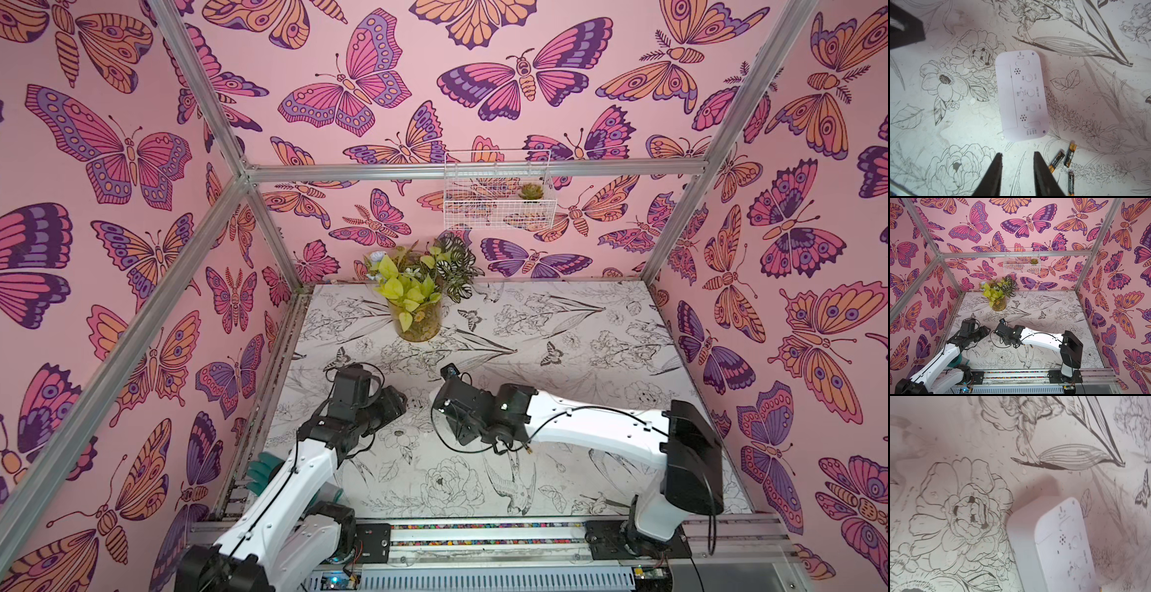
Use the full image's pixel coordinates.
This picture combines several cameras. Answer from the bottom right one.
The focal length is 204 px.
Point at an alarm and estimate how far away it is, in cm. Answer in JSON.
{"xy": [1058, 556], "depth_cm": 20.0}
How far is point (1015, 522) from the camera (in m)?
0.211
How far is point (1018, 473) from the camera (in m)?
0.234
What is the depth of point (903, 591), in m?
0.164
